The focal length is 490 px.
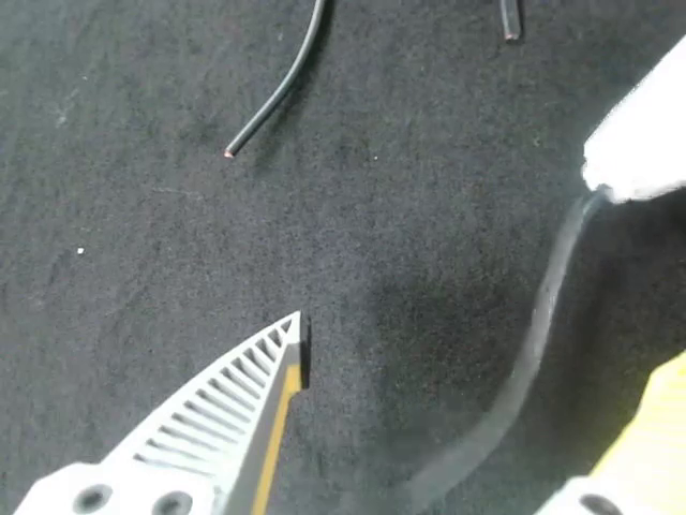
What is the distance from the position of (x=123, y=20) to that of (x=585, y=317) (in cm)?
18.3

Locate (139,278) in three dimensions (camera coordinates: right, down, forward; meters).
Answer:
(-0.066, 0.009, 0.170)

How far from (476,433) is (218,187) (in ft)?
0.36

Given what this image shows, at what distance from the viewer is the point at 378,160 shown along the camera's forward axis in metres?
0.15

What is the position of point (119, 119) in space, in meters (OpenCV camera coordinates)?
(-0.076, -0.047, 0.176)

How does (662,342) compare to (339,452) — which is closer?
(662,342)

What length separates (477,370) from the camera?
138mm

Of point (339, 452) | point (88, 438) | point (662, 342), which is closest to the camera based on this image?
point (662, 342)

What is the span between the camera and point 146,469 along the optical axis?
78 mm

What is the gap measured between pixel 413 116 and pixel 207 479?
4.45 inches

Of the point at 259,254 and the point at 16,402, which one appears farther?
the point at 16,402

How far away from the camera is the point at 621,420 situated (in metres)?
0.13

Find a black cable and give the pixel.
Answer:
(536,323)

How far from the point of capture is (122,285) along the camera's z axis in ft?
0.56

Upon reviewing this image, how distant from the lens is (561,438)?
13.2 centimetres

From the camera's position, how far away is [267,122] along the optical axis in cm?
16.1

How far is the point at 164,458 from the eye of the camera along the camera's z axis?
0.08m

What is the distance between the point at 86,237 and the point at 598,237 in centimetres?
16.7
